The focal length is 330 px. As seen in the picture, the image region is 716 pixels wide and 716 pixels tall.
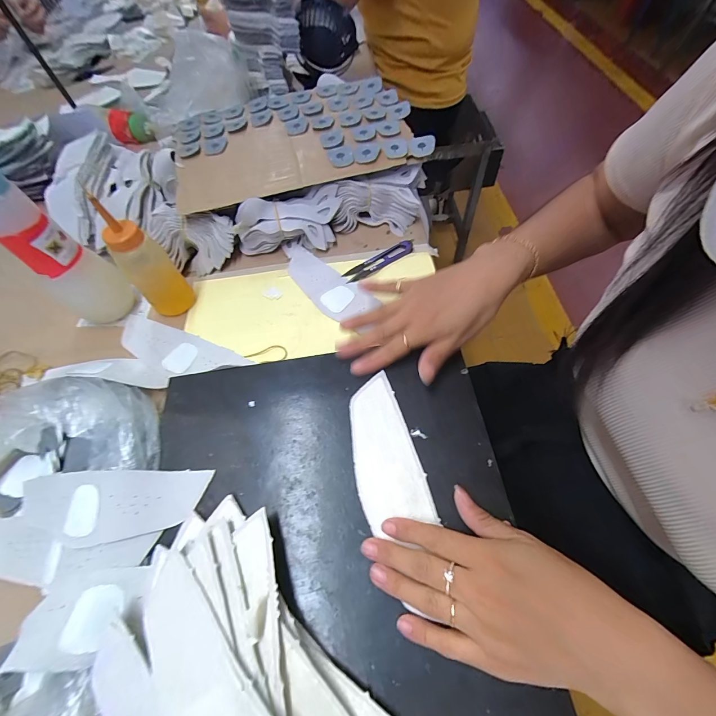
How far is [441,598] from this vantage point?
224 mm

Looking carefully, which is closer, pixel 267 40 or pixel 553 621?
pixel 553 621

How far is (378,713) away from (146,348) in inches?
15.82

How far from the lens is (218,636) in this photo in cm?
21.4

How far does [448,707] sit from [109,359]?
0.454m

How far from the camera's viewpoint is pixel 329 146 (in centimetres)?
44.9

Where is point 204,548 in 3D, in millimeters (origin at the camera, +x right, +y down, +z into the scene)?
(-114, 141, 247)

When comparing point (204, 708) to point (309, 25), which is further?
point (309, 25)

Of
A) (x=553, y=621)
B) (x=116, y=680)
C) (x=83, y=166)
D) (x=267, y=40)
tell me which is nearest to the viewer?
(x=553, y=621)

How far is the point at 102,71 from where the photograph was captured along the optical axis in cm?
86.0

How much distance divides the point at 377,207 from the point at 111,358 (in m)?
0.384

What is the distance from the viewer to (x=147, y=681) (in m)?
0.214

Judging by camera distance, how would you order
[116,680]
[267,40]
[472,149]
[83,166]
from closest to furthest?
[116,680], [83,166], [267,40], [472,149]

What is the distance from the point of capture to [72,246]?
1.151ft

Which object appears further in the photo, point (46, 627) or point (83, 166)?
point (83, 166)

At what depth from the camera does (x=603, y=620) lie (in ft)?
0.628

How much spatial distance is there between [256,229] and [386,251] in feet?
0.555

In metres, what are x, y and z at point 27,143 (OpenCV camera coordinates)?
(-0.505, -0.328, 0.508)

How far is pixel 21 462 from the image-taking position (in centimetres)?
33.1

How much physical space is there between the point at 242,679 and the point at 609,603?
8.82 inches

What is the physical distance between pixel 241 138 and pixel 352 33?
0.373 m

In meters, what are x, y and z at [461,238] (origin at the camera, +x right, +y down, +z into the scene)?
(0.401, -0.460, 1.287)

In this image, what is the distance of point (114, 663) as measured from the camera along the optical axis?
0.225 m
